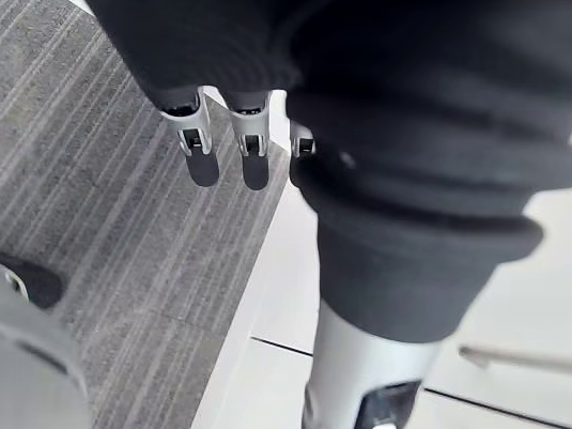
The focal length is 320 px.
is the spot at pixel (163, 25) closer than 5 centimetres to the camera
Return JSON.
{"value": false}
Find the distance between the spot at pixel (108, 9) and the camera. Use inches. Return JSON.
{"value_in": 2.7}
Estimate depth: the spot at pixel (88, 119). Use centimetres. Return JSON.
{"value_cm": 54.7}
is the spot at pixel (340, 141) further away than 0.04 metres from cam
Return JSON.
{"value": true}
